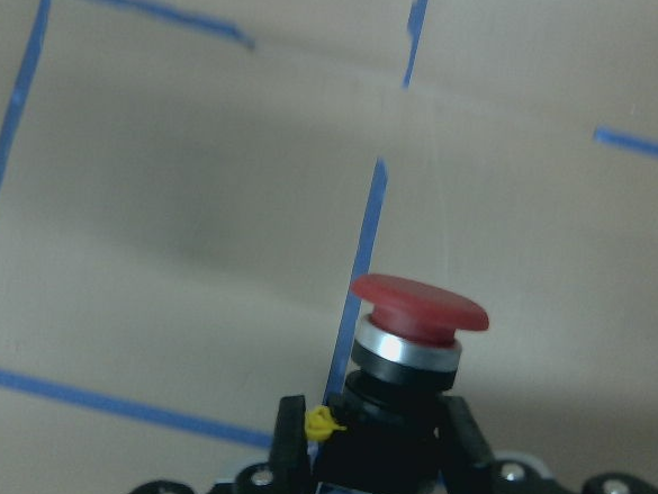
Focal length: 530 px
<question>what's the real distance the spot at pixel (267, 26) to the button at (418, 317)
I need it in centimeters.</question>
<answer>27.4</answer>
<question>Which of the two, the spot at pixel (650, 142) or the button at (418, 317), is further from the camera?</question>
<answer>spot at pixel (650, 142)</answer>
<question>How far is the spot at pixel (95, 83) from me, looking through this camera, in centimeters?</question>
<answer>34.0</answer>
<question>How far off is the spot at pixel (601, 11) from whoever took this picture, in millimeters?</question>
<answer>356</answer>
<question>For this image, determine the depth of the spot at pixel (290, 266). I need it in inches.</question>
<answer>13.3</answer>
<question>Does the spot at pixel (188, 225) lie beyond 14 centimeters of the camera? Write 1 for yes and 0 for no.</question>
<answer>1</answer>
